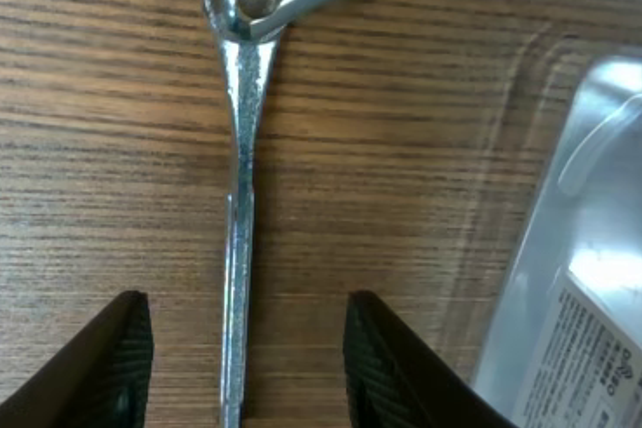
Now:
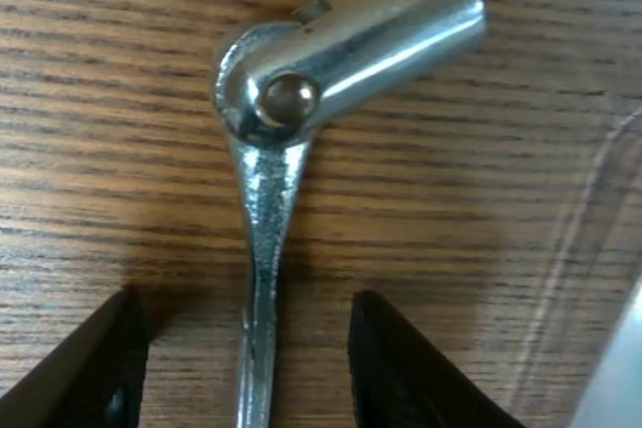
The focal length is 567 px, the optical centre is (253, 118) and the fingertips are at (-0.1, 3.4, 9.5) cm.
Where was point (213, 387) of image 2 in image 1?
[205, 266]
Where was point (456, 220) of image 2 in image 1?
[400, 120]
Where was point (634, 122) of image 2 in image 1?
[538, 39]
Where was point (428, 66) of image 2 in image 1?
out of view
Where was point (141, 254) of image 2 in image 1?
[146, 147]
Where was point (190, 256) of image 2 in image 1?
[185, 149]
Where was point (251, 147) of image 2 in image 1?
[232, 43]
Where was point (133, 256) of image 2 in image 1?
[139, 148]
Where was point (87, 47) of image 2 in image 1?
out of view
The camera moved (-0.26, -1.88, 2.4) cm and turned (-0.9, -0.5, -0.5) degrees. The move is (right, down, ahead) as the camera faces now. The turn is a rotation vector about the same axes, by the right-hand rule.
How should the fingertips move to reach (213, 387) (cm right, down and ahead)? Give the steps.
Same point in image 1: (205, 266)
Lens distortion: small
Corrected for the turn = (205, 266) rotated by (0.9, 0.5, 0.5) degrees = (209, 256)
Disparity in y = 256 − 387 = -131 px
Pixels from centre = 256 − 118 = 138 px
Depth = (focal length × move down − pixels from centre × move ahead) ÷ disparity = (567 × (-1.88) − 138 × 2.4) ÷ (-131) = (-1065.96 − 331.2) ÷ (-131) = -1397.16 ÷ (-131) = 10.7 cm
Right of the camera = (x − centre x) × depth ÷ focal length = (213 − 253) × 10.7 ÷ 567 = -0.8 cm
Down from the camera = (y − centre y) × depth ÷ focal length = (387 − 118) × 10.7 ÷ 567 = 5.1 cm
Offset = (right, down, depth) − fingertips = (-0.8, 5.1, 10.7) − (-0.1, 3.4, 9.5) = (-0.7, 1.7, 1.2) cm
Between the fingers? no
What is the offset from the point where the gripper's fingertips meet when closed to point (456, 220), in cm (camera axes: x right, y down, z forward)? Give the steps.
Same point in image 1: (400, 120)
Lens distortion: small
Corrected for the turn = (400, 120) rotated by (0.9, 0.5, 0.5) degrees = (405, 112)
Disparity in y = 112 − 220 = -108 px
Pixels from centre = 112 − 118 = -6 px
Depth = (focal length × move down − pixels from centre × move ahead) ÷ disparity = (567 × (-1.88) − (-6) × 2.4) ÷ (-108) = (-1065.96 − (-14.4)) ÷ (-108) = -1051.56 ÷ (-108) = 9.7 cm
Right of the camera = (x − centre x) × depth ÷ focal length = (456 − 253) × 9.7 ÷ 567 = 3.5 cm
Down from the camera = (y − centre y) × depth ÷ focal length = (220 − 118) × 9.7 ÷ 567 = 1.7 cm
Offset = (right, down, depth) − fingertips = (3.5, 1.7, 9.7) − (-0.1, 3.4, 9.5) = (3.6, -1.7, 0.2) cm
Between the fingers? maybe
